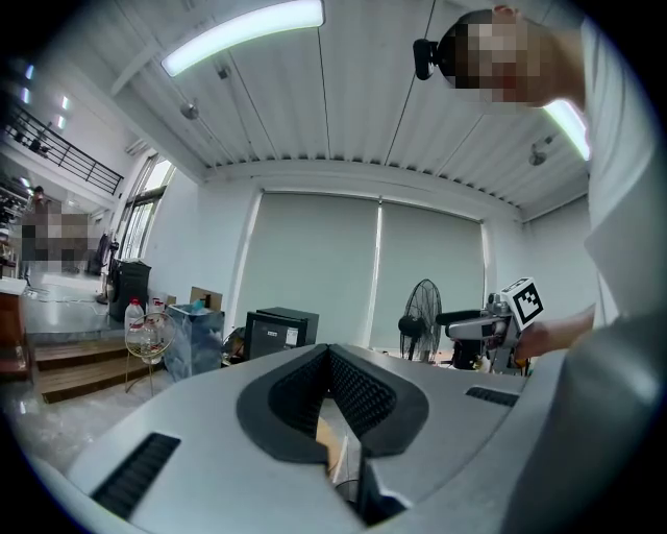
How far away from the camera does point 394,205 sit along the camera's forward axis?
6.604 ft

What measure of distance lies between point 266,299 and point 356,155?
7.010 ft

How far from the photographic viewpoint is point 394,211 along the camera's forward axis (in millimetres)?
2001

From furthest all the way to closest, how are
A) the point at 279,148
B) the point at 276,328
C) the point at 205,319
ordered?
1. the point at 279,148
2. the point at 205,319
3. the point at 276,328

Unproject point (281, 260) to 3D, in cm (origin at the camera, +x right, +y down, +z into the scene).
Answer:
(-60.8, -9.8, 193.4)

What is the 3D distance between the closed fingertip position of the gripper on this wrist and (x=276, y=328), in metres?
0.908

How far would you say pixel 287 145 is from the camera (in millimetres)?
1624

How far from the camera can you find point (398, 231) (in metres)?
1.956

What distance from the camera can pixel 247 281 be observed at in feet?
6.263

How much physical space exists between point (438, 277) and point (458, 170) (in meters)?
1.479

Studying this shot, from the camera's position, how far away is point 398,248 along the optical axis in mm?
1920

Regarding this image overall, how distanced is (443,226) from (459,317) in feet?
7.439

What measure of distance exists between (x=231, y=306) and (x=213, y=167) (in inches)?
87.63

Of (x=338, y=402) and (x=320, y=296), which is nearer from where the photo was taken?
(x=338, y=402)

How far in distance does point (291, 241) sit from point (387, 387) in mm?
2019

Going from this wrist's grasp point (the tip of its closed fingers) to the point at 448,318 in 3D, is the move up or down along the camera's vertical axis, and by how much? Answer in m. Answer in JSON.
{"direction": "down", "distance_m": 0.058}

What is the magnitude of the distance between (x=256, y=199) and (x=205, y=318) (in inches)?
66.47

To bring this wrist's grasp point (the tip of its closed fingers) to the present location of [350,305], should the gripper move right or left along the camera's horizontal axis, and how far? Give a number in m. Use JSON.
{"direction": "right", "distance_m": 0.235}

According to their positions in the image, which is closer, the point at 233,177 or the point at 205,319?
the point at 205,319

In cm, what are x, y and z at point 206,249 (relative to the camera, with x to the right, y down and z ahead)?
(-167.2, -24.8, 181.7)

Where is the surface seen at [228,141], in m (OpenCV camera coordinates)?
(-1.302, -1.631, 1.490)

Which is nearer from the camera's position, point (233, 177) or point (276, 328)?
point (276, 328)

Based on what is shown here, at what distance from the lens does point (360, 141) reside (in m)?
1.492

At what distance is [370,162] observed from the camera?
1.799m

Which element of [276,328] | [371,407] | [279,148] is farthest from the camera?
[279,148]

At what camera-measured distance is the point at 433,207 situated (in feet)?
6.470

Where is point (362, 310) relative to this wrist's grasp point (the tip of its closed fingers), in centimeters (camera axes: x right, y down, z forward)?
(37.2, 45.1, 171.4)
